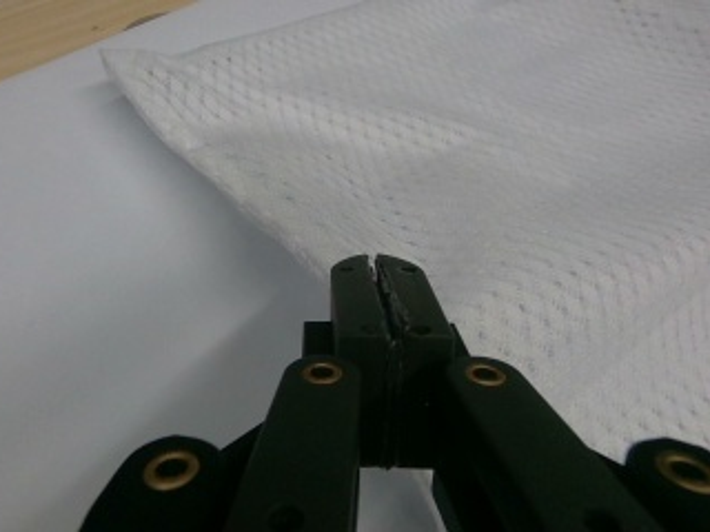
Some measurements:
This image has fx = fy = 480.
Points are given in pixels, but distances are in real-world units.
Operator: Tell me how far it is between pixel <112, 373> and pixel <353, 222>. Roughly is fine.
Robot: 87 mm
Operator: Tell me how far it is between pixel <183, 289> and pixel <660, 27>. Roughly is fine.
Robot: 289 mm
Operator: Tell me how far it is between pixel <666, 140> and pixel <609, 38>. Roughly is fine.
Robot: 78 mm
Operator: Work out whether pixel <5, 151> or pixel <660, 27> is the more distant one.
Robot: pixel <660, 27>
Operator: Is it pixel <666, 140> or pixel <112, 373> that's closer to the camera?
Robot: pixel <112, 373>
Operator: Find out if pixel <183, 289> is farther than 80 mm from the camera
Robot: yes
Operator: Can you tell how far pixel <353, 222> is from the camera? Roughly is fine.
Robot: 165 mm
